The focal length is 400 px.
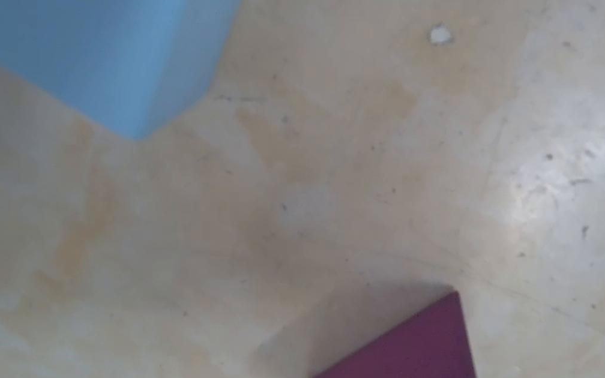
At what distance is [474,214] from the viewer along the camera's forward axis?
0.09 metres

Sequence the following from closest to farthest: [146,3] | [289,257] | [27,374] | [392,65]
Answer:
[146,3], [392,65], [289,257], [27,374]

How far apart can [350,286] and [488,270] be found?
3.5cm

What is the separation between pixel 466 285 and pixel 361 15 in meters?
0.07

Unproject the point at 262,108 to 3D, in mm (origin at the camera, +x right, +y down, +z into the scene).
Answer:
(-8, -16, 89)

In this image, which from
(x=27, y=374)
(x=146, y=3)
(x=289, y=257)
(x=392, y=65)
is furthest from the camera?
(x=27, y=374)

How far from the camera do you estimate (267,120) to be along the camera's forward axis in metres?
0.09

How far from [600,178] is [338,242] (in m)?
0.06

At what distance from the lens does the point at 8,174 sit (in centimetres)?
10.9

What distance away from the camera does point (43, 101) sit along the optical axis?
0.10m

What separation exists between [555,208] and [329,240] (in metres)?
0.05

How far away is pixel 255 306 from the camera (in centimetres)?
11.5

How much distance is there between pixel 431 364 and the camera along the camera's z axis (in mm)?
92

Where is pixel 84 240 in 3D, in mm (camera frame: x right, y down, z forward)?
(-58, 13, 115)

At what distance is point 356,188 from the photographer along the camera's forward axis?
9.3 centimetres

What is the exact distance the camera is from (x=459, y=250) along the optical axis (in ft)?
0.31

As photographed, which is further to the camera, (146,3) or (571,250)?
(571,250)

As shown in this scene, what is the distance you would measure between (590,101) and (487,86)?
0.02 meters

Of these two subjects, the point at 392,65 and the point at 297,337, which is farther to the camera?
the point at 297,337

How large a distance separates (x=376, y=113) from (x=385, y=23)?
0.02m

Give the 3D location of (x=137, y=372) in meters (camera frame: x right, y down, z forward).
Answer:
(-0.053, 0.057, 0.136)

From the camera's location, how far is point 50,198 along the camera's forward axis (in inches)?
4.35

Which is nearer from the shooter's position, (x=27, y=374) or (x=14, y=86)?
(x=14, y=86)
